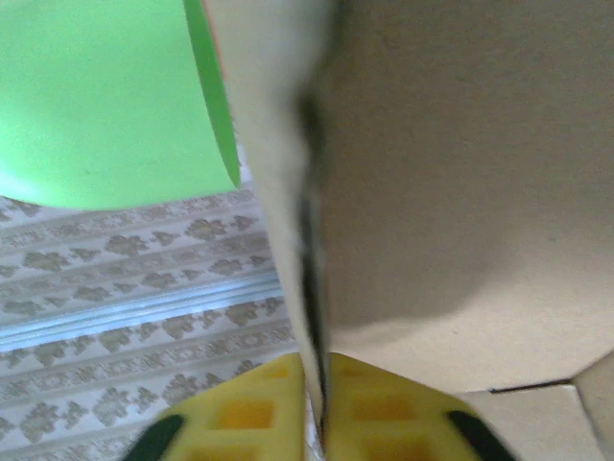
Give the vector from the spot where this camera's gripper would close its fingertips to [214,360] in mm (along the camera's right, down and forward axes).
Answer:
(-193, 227, 658)

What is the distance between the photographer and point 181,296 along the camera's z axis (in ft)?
2.598

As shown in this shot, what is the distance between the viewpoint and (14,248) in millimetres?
572

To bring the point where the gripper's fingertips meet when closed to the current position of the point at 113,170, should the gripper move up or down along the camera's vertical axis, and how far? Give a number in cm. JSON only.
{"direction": "up", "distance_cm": 5.4}

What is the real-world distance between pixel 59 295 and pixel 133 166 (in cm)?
74.9

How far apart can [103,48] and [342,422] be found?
109mm

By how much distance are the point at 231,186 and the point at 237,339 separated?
0.689 meters

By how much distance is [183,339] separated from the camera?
2.546 feet

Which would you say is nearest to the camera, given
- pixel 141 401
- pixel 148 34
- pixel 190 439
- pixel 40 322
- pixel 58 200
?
pixel 190 439

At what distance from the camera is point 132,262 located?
67.2 cm

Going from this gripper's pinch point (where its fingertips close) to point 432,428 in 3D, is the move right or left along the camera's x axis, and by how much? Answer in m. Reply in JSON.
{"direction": "right", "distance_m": 0.018}

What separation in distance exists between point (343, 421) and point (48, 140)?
11.0 centimetres

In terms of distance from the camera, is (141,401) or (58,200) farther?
(141,401)

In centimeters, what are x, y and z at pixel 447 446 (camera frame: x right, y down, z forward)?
(2.0, 3.2, 5.5)

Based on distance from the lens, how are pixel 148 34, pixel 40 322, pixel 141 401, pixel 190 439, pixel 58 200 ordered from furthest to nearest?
pixel 40 322 → pixel 141 401 → pixel 58 200 → pixel 148 34 → pixel 190 439

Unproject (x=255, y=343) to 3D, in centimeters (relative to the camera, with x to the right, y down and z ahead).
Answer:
(-11.1, 23.1, 76.4)

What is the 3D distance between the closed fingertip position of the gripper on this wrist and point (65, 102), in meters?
0.099

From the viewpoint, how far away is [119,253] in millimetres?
638

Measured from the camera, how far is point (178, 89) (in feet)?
0.345

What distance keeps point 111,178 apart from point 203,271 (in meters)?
0.654

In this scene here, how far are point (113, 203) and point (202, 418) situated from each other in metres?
0.095

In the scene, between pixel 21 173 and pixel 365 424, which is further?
pixel 21 173

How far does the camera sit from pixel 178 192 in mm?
134

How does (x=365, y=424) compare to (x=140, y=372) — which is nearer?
(x=365, y=424)

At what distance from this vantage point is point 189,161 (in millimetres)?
119

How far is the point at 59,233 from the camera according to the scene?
56.4cm

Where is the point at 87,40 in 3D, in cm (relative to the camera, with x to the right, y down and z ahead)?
(-6.0, -5.1, 10.1)
